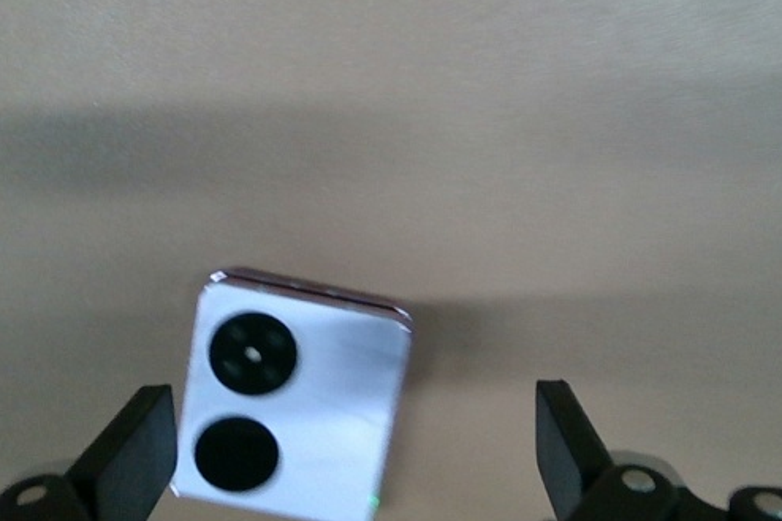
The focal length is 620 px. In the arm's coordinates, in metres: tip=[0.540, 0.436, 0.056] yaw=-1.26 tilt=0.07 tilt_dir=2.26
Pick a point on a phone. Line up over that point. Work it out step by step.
Phone: pixel (295, 361)
Spot straight below the gripper: (370, 333)
Gap right in the picture: about -0.026 m
Gap up in the picture: about -0.009 m
Picture right, in the arm's axes = (cos(yaw), sin(yaw)) = (cos(-1.26), sin(-1.26)) = (0.306, -0.952)
Picture up, in the arm's axes = (-sin(yaw), cos(yaw)) = (0.952, 0.306)
Move = gap right * picture right + gap up * picture up = -0.026 * (0.306, -0.952) + (-0.009) * (0.952, 0.306) = (-0.017, 0.022) m
Goal = tip + move = (0.540, 0.436) + (-0.017, 0.022) = (0.523, 0.458) m
Length of the move = sqrt((-0.017)^2 + 0.022^2) = 0.028 m
Lined up to begin with (within 0.02 m)? 0.028 >= 0.02, so no
